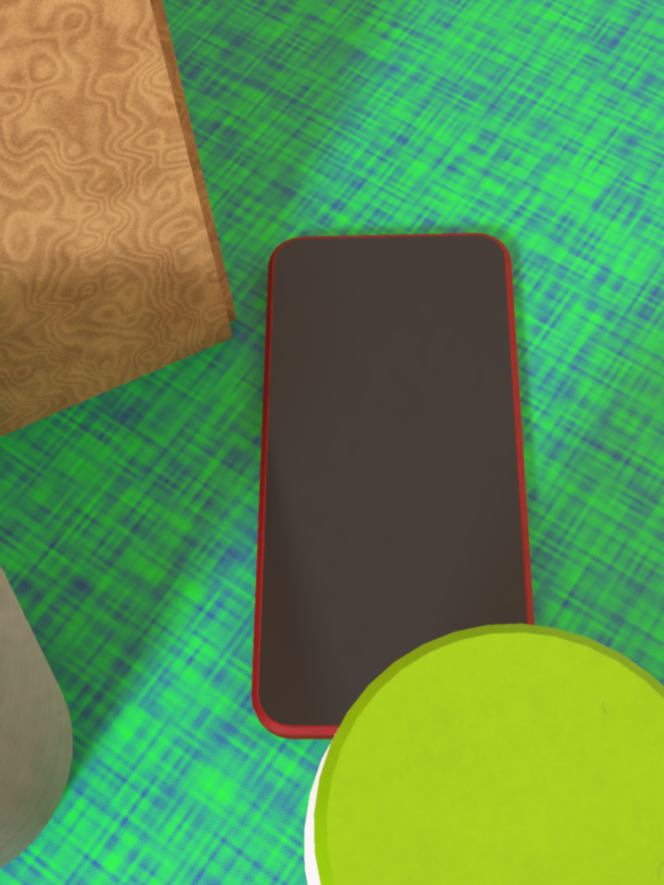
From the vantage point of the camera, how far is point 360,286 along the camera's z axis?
34.8cm

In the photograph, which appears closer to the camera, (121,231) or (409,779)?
(409,779)

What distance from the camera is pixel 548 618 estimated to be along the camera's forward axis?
1.021 ft

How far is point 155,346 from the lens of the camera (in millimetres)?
338

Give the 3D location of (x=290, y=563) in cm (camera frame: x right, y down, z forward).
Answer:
(-1.1, 3.1, 31.3)

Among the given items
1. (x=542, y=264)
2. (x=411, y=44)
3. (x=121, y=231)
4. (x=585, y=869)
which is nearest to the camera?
(x=585, y=869)

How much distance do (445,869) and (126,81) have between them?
0.17 m

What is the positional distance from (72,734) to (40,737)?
4.7 centimetres

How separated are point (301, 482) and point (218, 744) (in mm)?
71

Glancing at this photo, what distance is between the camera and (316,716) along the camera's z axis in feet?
0.97

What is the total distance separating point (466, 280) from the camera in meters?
0.35

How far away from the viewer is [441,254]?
1.152 ft

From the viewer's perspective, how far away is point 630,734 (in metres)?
0.17

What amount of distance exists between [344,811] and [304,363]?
182 millimetres

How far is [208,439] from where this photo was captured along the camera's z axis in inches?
13.32

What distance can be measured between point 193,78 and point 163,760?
22.0 centimetres

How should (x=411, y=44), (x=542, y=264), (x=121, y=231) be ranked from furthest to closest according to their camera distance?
(x=411, y=44)
(x=542, y=264)
(x=121, y=231)

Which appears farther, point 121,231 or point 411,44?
point 411,44

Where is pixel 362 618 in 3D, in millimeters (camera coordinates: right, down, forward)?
(8, 45, 305)

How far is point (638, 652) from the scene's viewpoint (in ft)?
1.00

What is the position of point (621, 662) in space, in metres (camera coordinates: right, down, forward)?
(0.043, 0.033, 0.180)

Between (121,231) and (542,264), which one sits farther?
(542,264)

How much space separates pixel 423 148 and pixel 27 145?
158 millimetres
